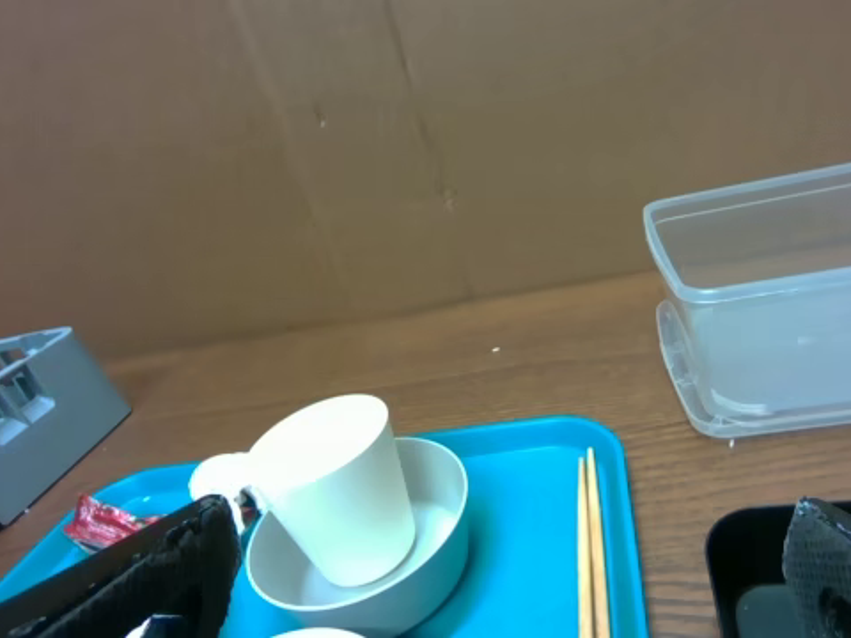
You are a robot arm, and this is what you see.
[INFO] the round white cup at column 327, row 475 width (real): 2.7 in.
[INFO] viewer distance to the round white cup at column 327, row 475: 10.7 in.
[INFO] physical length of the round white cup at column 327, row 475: 4.0 in.
